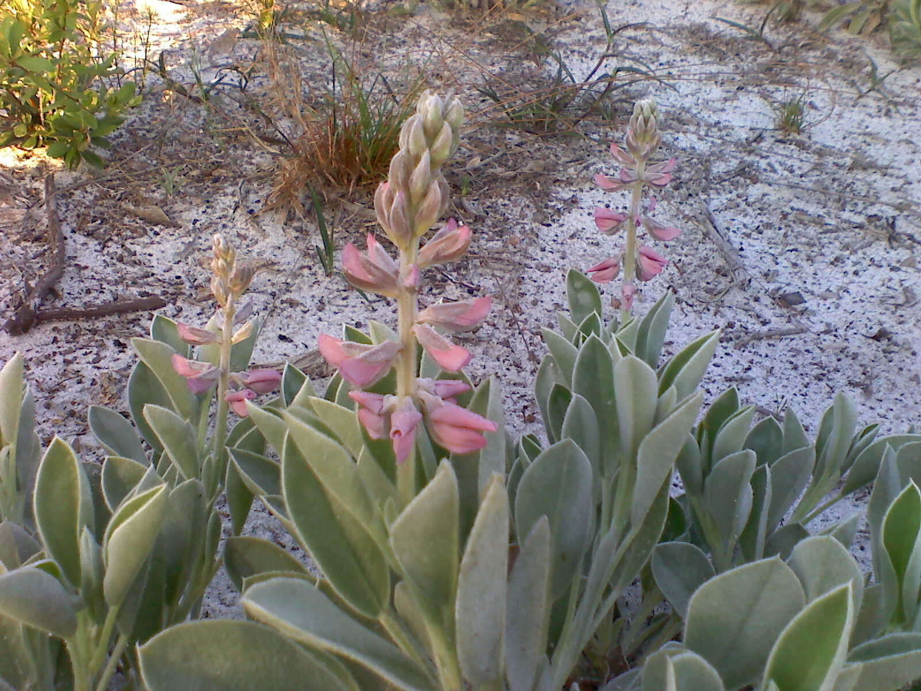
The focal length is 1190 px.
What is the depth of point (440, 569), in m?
0.362
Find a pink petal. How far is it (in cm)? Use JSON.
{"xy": [457, 314], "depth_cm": 36.6}
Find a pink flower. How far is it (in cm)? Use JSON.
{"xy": [358, 359], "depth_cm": 36.2}
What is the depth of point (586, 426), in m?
0.471
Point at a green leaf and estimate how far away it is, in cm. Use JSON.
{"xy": [483, 589], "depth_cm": 34.4}
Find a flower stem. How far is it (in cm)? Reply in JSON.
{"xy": [407, 365], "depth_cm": 37.6}
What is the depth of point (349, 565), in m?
0.395
